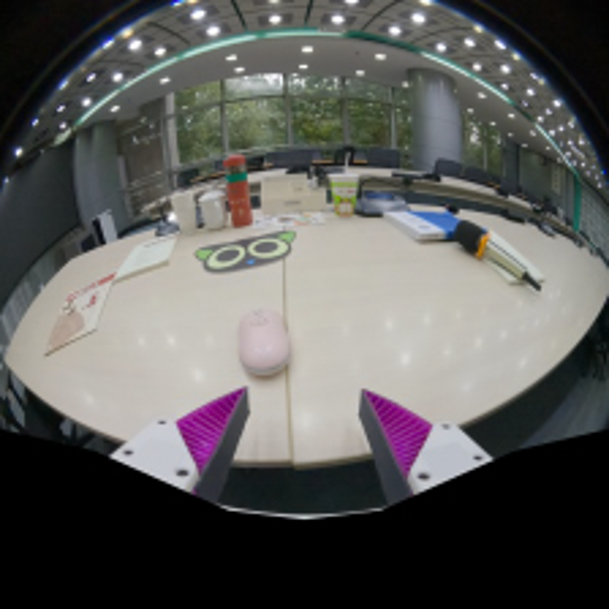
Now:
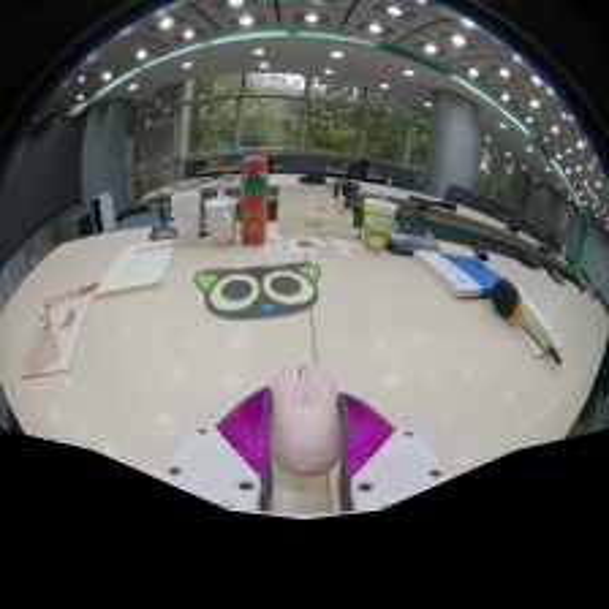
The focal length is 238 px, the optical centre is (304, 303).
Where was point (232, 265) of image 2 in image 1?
[224, 240]
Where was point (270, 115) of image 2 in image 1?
[255, 116]
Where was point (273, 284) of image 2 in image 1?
[256, 247]
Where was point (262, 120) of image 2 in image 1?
[248, 122]
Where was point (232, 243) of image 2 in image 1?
[225, 227]
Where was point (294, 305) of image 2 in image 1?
[271, 258]
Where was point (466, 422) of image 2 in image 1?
[419, 325]
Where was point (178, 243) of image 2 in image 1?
[180, 234]
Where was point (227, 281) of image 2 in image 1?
[220, 251]
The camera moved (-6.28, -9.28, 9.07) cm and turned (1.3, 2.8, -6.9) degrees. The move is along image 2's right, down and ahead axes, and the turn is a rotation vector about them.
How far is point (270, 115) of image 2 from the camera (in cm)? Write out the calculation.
In image 1: (255, 116)
Lens distortion: too large to triangulate
Depth: about 374.6 cm
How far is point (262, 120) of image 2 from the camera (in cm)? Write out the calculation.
In image 1: (248, 122)
Lens distortion: too large to triangulate
Depth: about 380.2 cm
